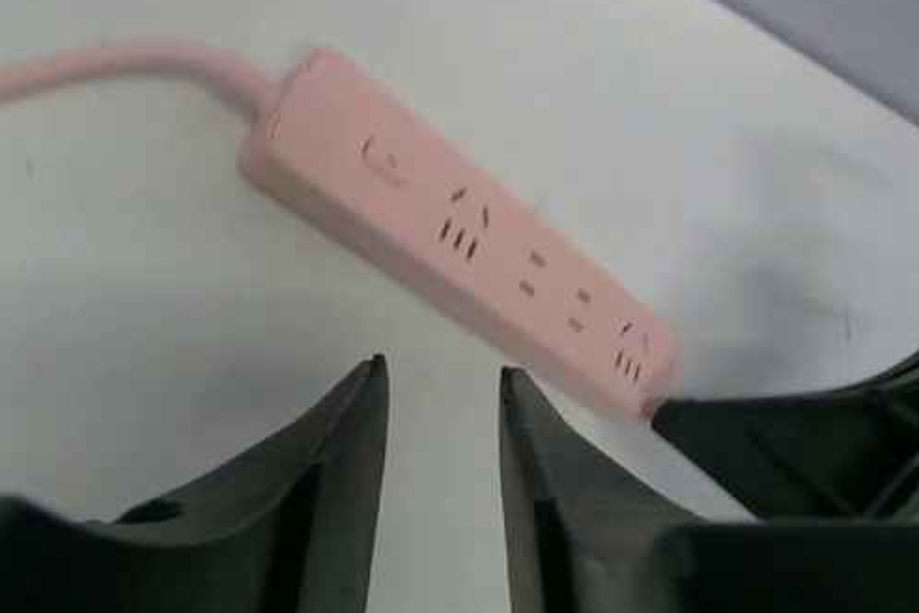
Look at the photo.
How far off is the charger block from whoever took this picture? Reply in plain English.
From the lens, the charger block is about 23.3 centimeters away.
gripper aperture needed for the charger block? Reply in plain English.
The width across the charger block works out to 5.0 centimeters.
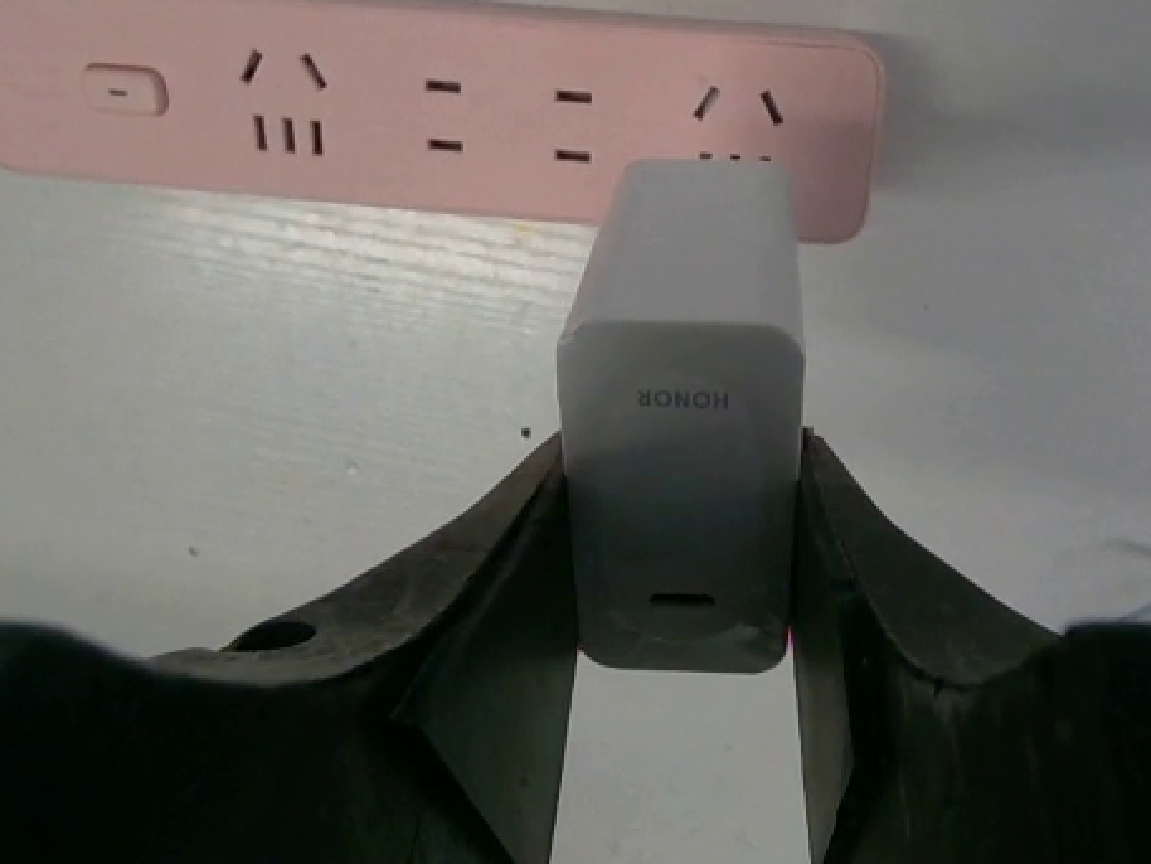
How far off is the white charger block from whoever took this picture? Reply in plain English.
From the lens, the white charger block is about 11.6 centimeters away.
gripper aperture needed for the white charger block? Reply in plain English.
The width across the white charger block works out to 2.9 centimeters.
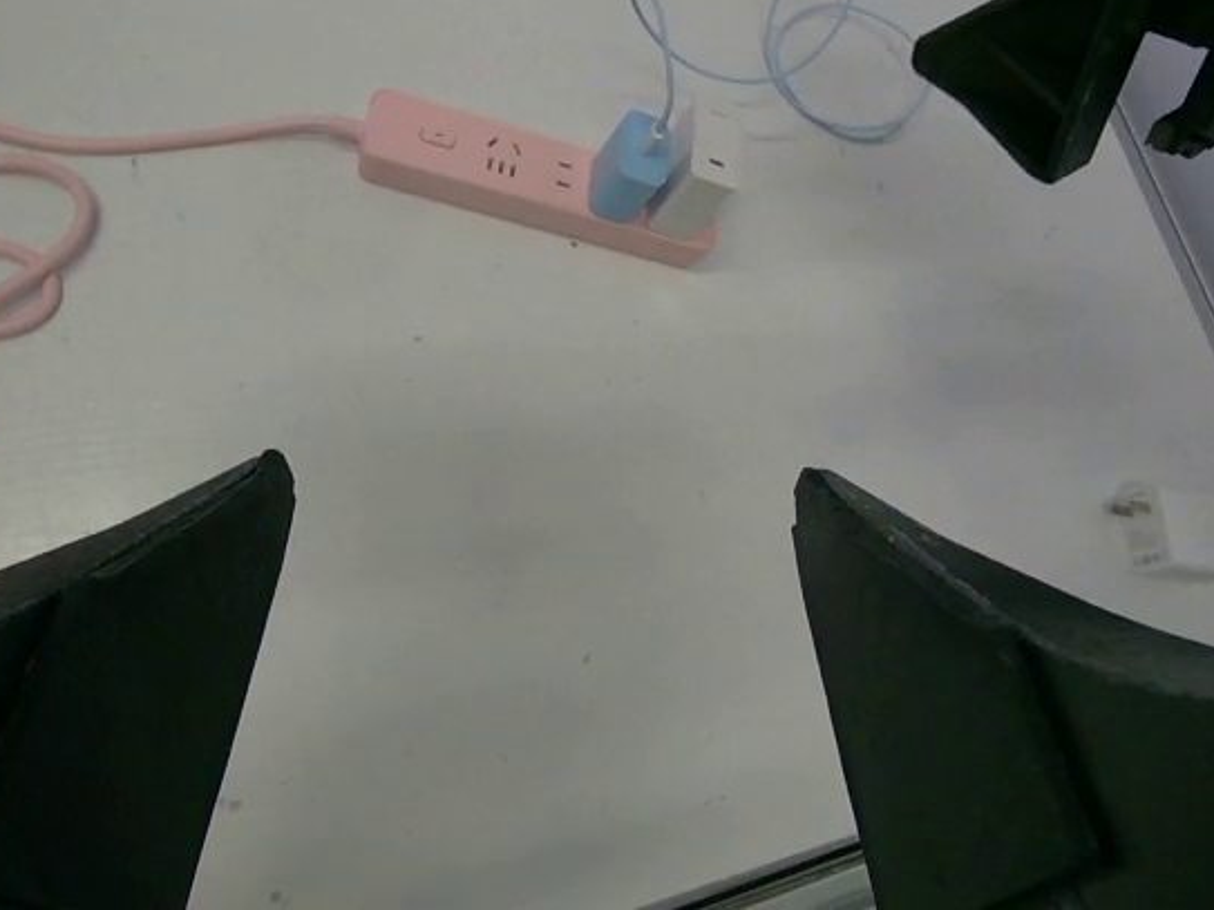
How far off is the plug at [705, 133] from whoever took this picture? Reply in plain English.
From the lens, the plug at [705, 133] is about 45.1 centimeters away.
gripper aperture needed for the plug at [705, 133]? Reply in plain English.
The width across the plug at [705, 133] works out to 3.3 centimeters.
